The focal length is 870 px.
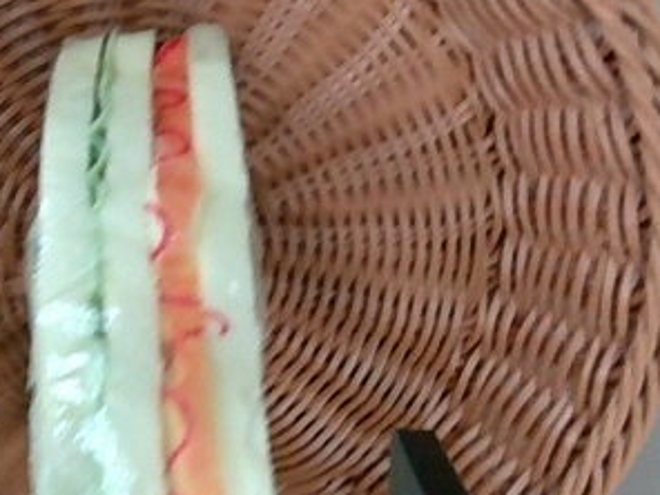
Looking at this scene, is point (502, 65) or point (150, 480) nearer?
point (150, 480)

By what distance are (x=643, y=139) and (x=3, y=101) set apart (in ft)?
0.58

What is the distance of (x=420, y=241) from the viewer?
0.900 feet

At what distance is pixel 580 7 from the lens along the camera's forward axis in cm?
21.9

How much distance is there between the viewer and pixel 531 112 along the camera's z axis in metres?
0.25

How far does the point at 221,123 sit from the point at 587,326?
0.12 metres

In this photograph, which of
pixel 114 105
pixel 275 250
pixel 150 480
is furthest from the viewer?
pixel 275 250

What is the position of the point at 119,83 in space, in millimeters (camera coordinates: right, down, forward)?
(-54, -42, 216)

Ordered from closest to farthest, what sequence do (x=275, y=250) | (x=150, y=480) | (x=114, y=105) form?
(x=150, y=480)
(x=114, y=105)
(x=275, y=250)

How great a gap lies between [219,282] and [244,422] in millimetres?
32

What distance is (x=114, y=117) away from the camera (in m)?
0.21

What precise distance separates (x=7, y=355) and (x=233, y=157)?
0.372 ft

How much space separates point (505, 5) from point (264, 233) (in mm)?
96

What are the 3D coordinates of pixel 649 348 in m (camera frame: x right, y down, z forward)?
(0.084, 0.026, 0.247)

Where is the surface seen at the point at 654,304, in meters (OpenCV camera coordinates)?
(0.083, 0.014, 0.241)

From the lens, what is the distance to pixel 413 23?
25.3 centimetres

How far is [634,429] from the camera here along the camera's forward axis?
258mm

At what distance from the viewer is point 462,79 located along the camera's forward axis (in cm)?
25.8

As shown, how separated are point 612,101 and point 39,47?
15.8cm

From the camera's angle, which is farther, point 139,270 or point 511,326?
point 511,326

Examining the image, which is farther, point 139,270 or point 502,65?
point 502,65

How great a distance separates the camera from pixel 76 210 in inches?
7.85

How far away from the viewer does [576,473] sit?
0.26 meters
